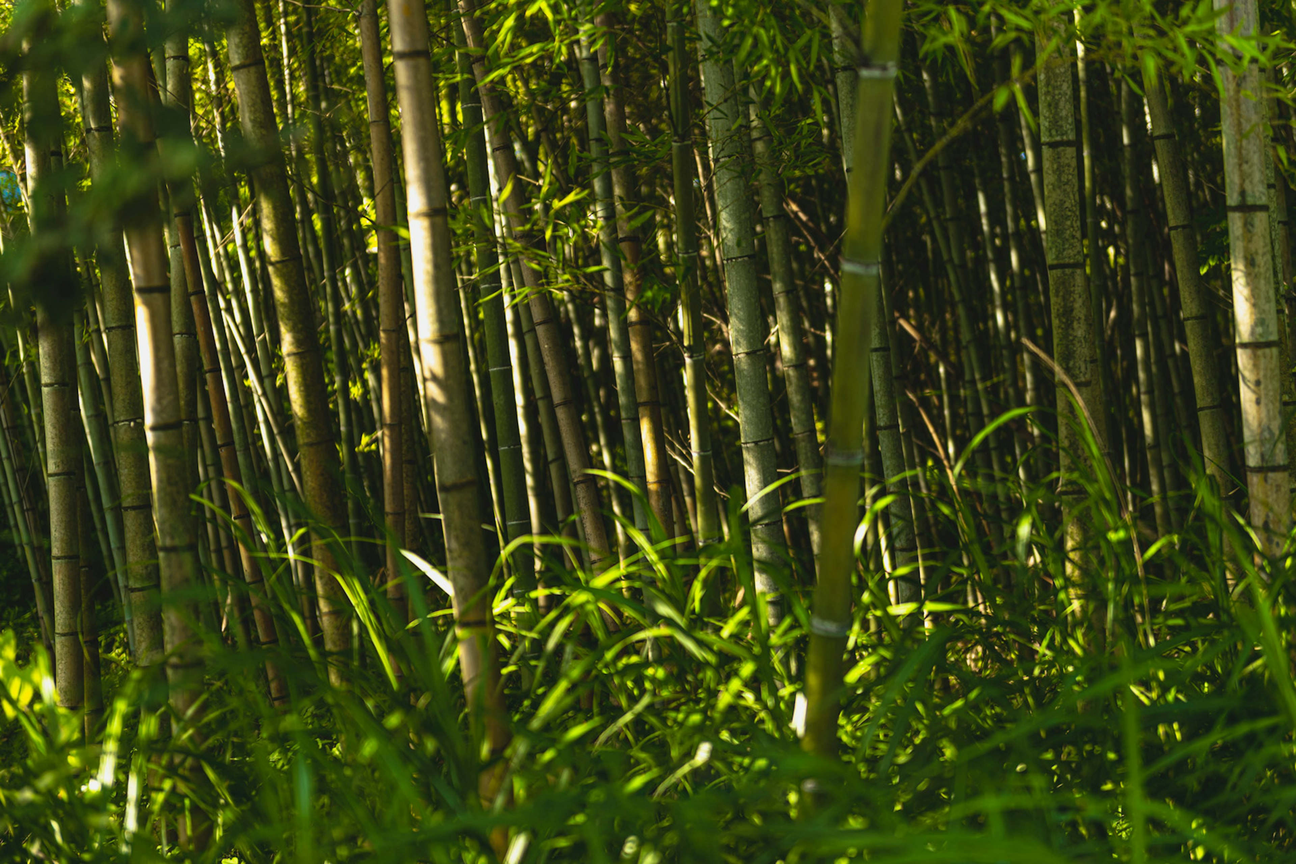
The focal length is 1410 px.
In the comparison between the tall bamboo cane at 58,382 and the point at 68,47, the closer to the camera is the point at 68,47.
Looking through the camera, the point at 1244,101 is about 422cm away.
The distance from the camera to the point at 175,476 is 365cm.
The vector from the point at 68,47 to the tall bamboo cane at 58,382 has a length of 191cm.
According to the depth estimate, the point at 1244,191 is 414cm from the camera.
